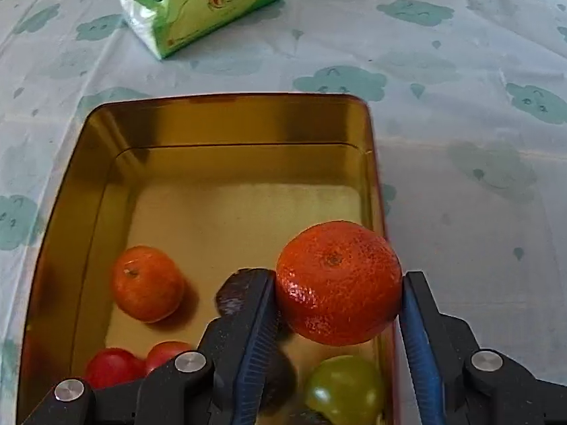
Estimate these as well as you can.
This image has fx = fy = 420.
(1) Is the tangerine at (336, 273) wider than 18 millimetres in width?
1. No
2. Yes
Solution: 2. Yes
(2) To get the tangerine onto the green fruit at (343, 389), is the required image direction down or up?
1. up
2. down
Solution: 2. down
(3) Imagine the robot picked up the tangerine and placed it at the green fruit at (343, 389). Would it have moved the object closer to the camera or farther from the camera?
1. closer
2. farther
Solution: 2. farther
